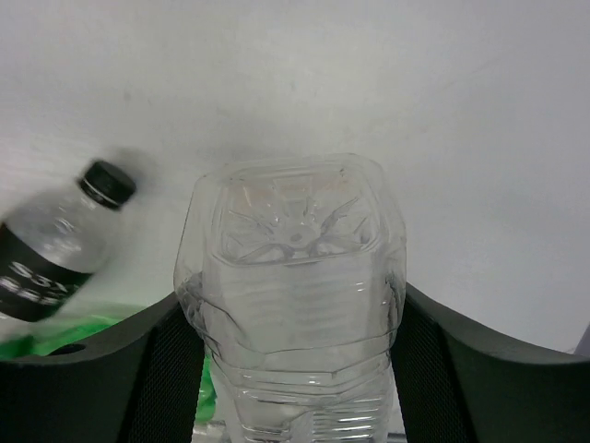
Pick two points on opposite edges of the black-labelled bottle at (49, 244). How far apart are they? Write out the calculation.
Actual span ≈ 6.0 cm
Edge pixels: (14, 209), (86, 281)
Apparent span = √((86 − 14)² + (281 − 209)²) = 102 px
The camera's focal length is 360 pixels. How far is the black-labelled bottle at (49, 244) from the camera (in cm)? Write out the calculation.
Distance from the camera = focal length × actual span ÷ apparent span = 360 × 6.0 ÷ 102 = 21.2 cm
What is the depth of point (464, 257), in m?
0.322
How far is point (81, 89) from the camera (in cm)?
23.3
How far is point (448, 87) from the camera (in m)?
0.270
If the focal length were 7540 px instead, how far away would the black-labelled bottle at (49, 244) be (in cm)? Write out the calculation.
Distance from the camera = focal length × actual span ÷ apparent span = 7540 × 6.0 ÷ 102 = 443.5 cm
